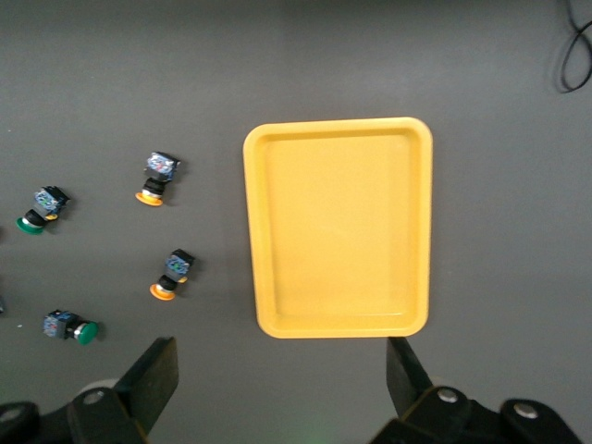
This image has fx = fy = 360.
**What depth does the camera see the surface at x=418, y=114 at? Roughly is fine. Say it as you would aloud.**
Five hundred fifteen millimetres

**Check: the surface at x=451, y=320 nearer than 1400 millimetres to camera? (yes/no)**
Yes

**Depth of the surface at x=563, y=300 from the viewer? Roughly is fine. Say it as you would aloud.**
Five hundred sixty-one millimetres

**Give me the depth of the surface at x=241, y=140. Roughly is fine. Say it as you would aloud.**
Five hundred forty-two millimetres

**The surface at x=392, y=235 is how far from the camera? Roughly is fine. Say it as you would aloud.**
Five hundred fifty-four millimetres

**Work out how far the surface at x=575, y=210 is from the camera's viewpoint. Roughly is fine. Say it as you would aloud.**
Five hundred twenty-nine millimetres

